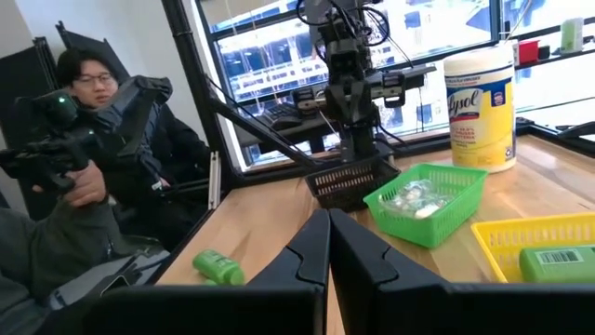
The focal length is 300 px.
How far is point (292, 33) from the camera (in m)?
3.47
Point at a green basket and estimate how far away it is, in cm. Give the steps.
Pixel: (457, 181)
Edge pixels: (384, 231), (482, 170)
Size in pixels = sqrt((482 - 384)^2 + (231 - 170)^2) = 115 px
True size ≈ 17.0 cm
Distance from the camera = focal length * true size / size in pixels = 300 * 17.0 / 115 = 44.3 cm
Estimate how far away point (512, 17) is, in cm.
320.9
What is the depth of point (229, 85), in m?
3.72
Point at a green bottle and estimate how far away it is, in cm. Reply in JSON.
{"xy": [219, 268], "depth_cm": 42.4}
